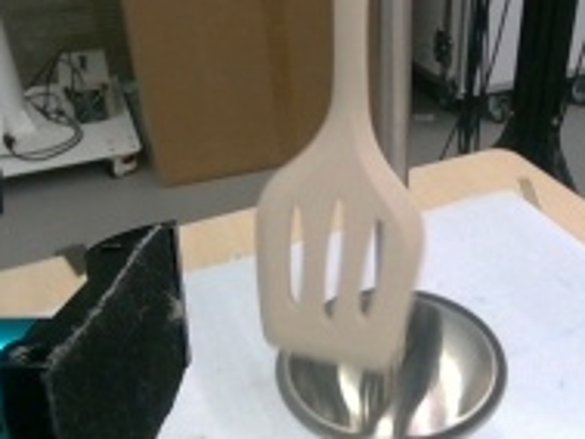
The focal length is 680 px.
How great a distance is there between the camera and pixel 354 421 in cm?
39.1

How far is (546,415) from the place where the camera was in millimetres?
386

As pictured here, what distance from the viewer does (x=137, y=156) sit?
2042mm

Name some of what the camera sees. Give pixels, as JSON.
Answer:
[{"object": "spatula", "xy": [342, 251]}]

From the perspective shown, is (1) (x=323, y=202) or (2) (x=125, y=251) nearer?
(2) (x=125, y=251)

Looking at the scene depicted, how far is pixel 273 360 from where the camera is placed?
0.45 meters

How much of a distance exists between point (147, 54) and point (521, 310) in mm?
1501

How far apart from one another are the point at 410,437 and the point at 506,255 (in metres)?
0.21

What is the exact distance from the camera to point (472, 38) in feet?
4.22

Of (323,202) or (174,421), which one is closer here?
(323,202)

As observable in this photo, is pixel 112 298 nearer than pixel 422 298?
Yes

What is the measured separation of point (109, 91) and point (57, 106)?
0.23 metres

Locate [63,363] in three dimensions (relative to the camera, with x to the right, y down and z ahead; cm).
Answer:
(-2.3, 1.4, 6.9)

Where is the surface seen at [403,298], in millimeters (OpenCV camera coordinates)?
(46, 32, 272)

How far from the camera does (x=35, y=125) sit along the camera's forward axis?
2.15 metres

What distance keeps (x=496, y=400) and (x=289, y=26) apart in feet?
5.15

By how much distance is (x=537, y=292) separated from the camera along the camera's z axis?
48.5 centimetres

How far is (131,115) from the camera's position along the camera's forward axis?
225.1 centimetres
